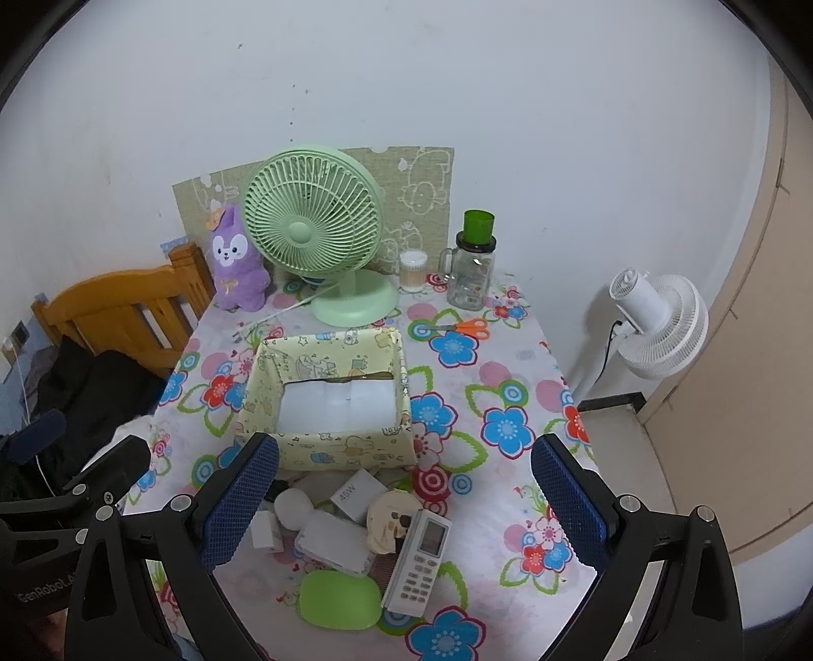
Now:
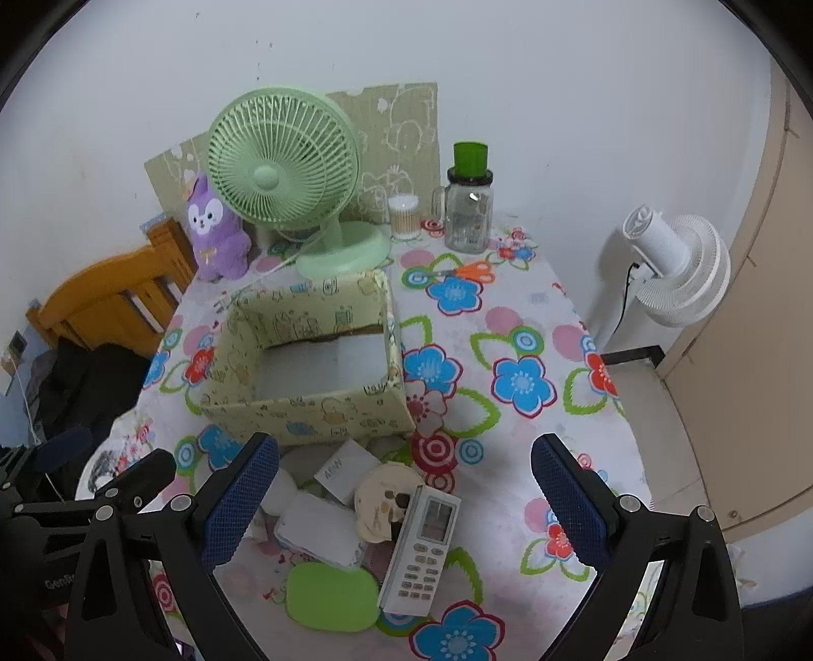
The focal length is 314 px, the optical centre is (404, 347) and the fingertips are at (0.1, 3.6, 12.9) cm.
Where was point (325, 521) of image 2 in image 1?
[340, 535]
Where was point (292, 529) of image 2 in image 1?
[311, 540]
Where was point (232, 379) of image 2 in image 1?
[260, 410]
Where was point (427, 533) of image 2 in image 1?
[424, 547]
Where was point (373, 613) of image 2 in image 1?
[376, 614]
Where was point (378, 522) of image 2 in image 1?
[385, 537]
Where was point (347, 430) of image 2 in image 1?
[360, 461]
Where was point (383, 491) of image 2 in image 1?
[390, 513]
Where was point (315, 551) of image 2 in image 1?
[331, 559]
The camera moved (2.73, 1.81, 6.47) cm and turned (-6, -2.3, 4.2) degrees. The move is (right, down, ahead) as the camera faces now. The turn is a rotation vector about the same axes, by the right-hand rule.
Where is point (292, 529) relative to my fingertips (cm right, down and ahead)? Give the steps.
Match in image 1: (311, 540)
Lens distortion: too large to triangulate
Depth by eye ≈ 23.7 cm
Right of the camera ≈ -10.2 cm
Down from the camera ≈ 16.4 cm
From the fingertips = (right, down, depth) - fingertips = (-10.2, 16.4, 23.7) - (0.1, 3.6, 12.9) = (-10.3, 12.8, 10.8) cm
Between the fingers? no
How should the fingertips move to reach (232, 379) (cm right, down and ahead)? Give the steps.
Match in image 1: (260, 410)
Lens distortion: too large to triangulate
Depth by eye ≈ 30.4 cm
Right of the camera ≈ -18.7 cm
Down from the camera ≈ 3.4 cm
From the fingertips = (right, down, depth) - fingertips = (-18.7, 3.4, 30.4) - (0.1, 3.6, 12.9) = (-18.8, -0.2, 17.5) cm
Between the fingers? no
